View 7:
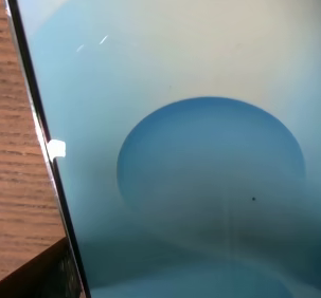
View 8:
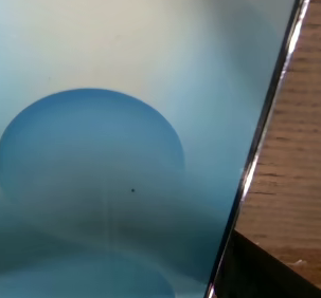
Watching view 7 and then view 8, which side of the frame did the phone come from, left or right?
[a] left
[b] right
b

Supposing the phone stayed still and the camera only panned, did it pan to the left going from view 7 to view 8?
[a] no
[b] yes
a

